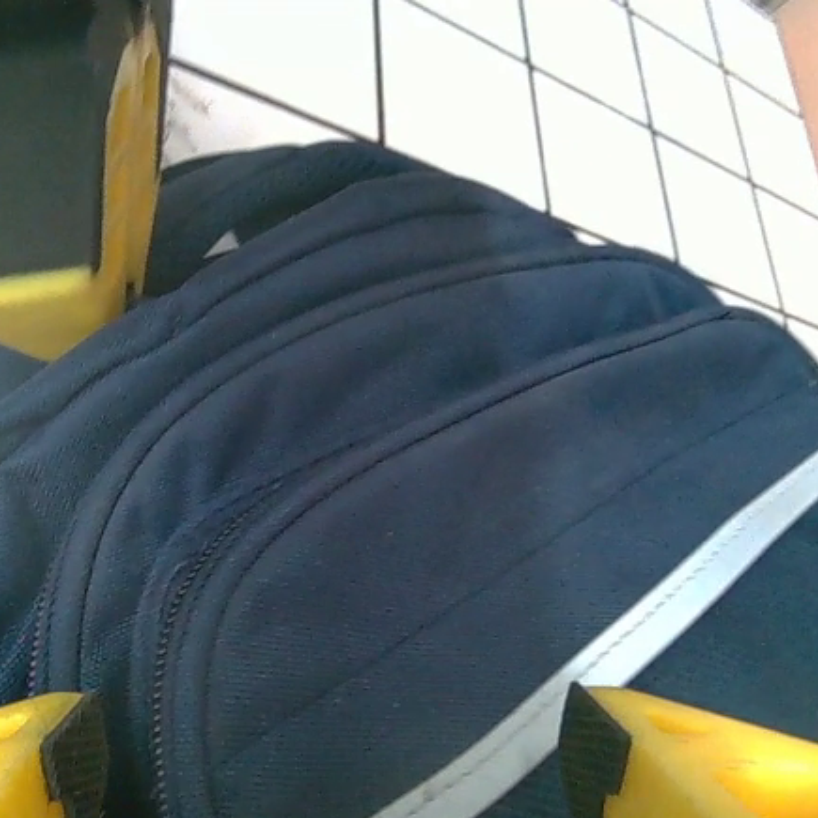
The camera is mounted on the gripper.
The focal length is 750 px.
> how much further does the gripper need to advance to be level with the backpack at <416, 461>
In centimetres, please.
about 6.4 cm
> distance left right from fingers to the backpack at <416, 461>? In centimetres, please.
1.7 cm right
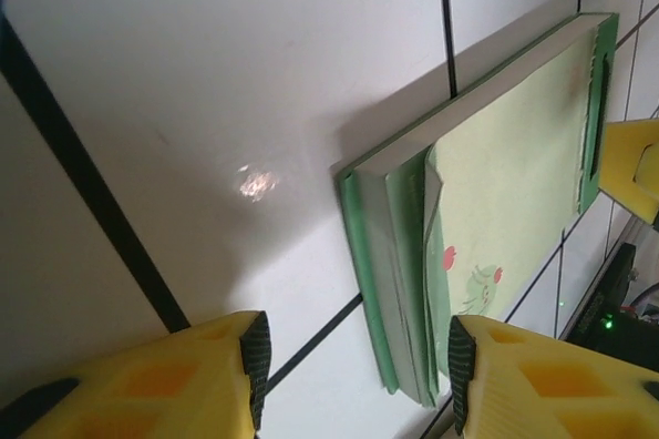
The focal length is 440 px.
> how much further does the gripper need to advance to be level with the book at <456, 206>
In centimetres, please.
about 4.0 cm
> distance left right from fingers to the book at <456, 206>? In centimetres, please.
2.8 cm right
